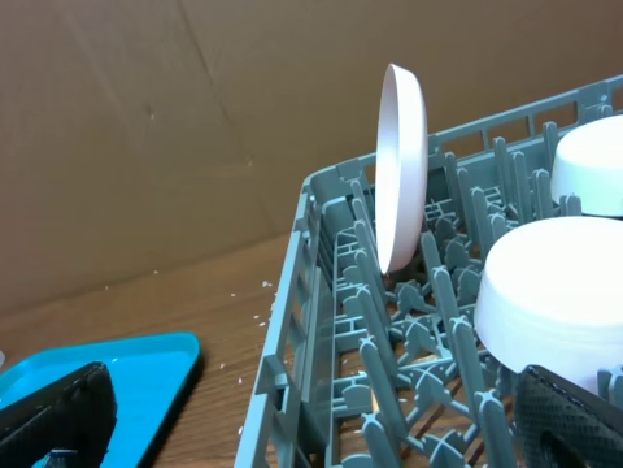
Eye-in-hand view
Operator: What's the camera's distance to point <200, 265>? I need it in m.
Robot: 0.654 meters
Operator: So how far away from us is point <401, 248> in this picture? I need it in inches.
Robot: 12.1 inches
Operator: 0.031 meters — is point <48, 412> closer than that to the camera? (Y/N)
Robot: N
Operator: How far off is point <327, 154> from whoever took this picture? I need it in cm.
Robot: 59.2 centimeters
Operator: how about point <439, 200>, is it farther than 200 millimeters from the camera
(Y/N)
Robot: Y
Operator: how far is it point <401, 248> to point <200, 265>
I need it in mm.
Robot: 421 millimeters
